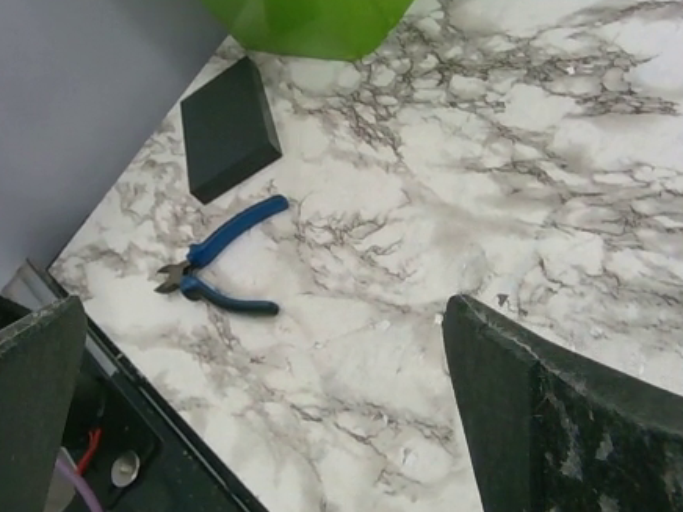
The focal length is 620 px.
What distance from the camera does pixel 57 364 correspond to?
0.422 ft

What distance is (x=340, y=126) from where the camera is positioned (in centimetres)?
58.5

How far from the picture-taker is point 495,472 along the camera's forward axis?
0.12 m

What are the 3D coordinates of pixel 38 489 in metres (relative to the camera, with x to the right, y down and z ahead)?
(-0.061, 0.047, 0.119)

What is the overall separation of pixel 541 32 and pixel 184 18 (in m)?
0.47

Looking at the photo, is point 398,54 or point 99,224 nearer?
point 398,54

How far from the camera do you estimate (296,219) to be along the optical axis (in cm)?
55.3

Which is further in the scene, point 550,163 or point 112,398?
point 112,398

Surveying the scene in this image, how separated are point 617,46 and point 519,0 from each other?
0.373 feet

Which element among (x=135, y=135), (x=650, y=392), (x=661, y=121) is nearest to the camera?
(x=650, y=392)

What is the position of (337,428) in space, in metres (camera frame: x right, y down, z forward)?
(-0.004, 0.120, 0.435)

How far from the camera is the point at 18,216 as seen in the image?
728mm

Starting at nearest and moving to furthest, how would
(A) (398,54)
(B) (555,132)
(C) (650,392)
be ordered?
(C) (650,392)
(B) (555,132)
(A) (398,54)

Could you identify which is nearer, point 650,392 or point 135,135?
point 650,392

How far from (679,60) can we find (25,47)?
642mm

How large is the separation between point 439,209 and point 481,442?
1.205ft

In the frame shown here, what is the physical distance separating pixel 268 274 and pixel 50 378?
41.3cm

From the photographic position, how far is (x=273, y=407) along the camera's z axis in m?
0.47

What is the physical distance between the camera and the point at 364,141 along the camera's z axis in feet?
1.83

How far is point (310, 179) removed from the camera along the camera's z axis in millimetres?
571

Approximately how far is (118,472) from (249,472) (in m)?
0.13

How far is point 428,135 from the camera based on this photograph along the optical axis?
0.53m

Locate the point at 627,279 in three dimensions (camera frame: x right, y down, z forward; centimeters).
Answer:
(17.3, 1.4, 38.9)
